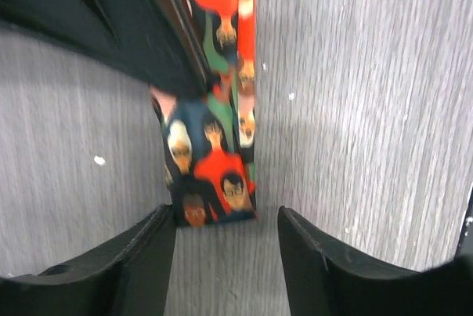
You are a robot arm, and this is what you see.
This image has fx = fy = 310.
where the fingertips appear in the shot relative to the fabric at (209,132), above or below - below
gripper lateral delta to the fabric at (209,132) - 7 millimetres to the left
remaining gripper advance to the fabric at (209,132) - 17 millimetres
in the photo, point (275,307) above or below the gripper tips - below
